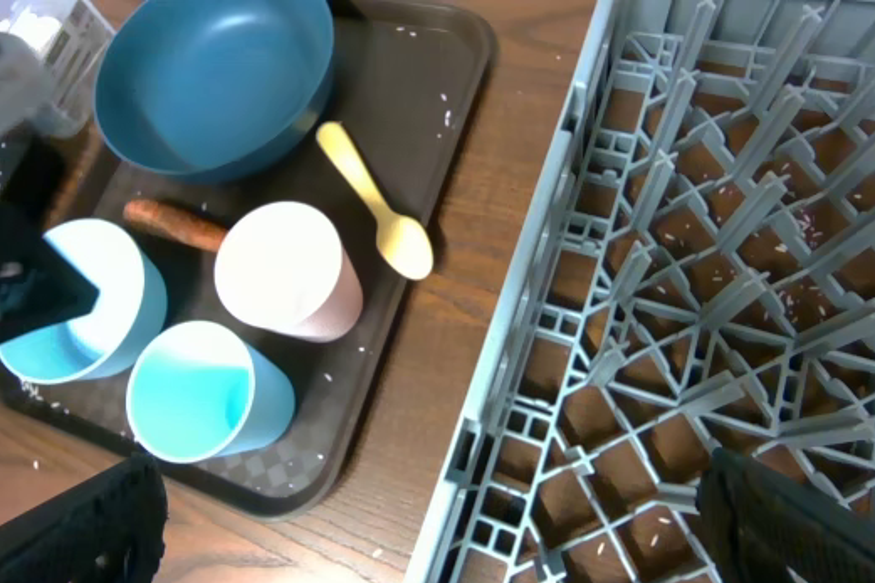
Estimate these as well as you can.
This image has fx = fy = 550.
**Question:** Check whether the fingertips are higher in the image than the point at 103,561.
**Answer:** Yes.

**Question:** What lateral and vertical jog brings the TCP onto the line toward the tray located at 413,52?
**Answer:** Correction is 9mm left and 70mm up.

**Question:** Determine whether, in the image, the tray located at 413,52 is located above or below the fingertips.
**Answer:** In the image, the tray located at 413,52 is above the fingertips.

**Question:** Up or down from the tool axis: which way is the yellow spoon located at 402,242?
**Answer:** Move the gripper down.

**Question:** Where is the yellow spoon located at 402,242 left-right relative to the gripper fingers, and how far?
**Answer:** It's 15mm left.

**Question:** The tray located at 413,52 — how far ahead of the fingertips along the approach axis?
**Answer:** Roughly 418mm ahead of the tips.

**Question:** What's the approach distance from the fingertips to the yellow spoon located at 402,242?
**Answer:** 282mm from the fingertips.

